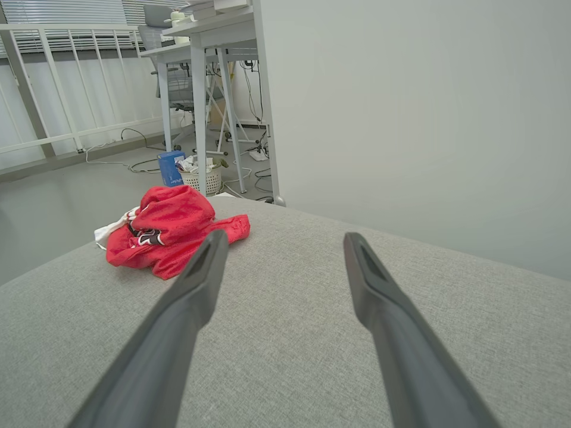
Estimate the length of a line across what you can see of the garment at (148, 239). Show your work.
Actual size ~ 13.9 cm
Opposite edges: (108, 261), (211, 206)
Size in pixels = sqrt((211 - 108)**2 + (261 - 206)**2) = 117 px
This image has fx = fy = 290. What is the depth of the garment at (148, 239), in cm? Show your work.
Distance = focal length * actual size / size in pixels = 290 * 13.9 / 117 = 34.5 cm
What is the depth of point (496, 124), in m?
0.45
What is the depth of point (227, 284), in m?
0.34
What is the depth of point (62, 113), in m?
2.53
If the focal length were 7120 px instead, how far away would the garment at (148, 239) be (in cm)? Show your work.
Distance = focal length * actual size / size in pixels = 7120 * 13.9 / 117 = 845.9 cm
